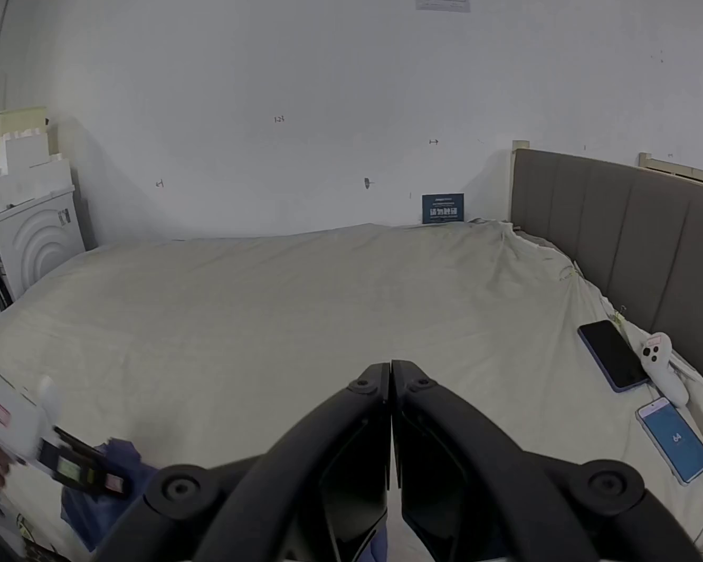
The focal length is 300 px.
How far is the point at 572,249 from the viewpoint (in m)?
0.634

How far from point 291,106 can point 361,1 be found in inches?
20.02

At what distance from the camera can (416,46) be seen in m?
0.874

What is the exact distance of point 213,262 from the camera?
94.6 centimetres

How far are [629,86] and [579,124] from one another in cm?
42.6

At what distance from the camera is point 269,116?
104.3 cm

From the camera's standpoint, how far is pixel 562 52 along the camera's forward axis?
2.575ft

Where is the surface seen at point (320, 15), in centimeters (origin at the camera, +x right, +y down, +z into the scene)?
(-16.5, -100.0, 83.9)

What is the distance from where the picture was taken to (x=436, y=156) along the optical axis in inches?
42.08

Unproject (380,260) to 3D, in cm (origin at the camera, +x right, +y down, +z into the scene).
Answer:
(8.3, -5.8, 85.4)

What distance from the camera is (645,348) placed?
31.6cm

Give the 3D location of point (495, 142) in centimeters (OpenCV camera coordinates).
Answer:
(57.5, -55.1, 101.5)

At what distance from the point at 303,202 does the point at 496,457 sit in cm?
121.4

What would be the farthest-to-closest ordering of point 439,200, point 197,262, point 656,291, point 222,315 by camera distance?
point 439,200
point 197,262
point 222,315
point 656,291

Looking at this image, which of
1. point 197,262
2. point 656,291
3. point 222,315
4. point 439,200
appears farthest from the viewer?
point 439,200

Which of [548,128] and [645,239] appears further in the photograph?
[548,128]

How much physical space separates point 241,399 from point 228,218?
992 millimetres

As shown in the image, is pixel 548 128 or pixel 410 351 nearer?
pixel 410 351

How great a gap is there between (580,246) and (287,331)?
28.20 inches

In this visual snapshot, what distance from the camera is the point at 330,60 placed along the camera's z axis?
0.928 metres

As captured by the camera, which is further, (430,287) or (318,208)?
(318,208)

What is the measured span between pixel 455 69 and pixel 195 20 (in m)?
1.154

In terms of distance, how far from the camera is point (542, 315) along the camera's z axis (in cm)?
51.1
